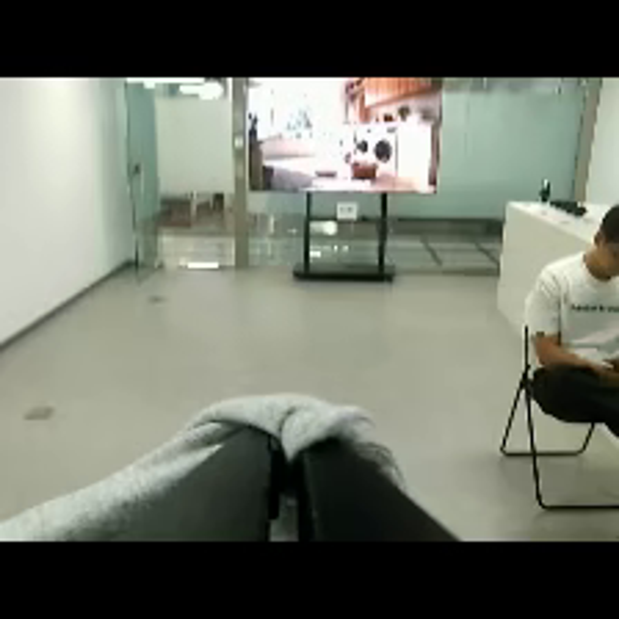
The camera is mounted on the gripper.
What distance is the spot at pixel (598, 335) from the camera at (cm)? 219.6
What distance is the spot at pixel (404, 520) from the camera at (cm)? 12.6
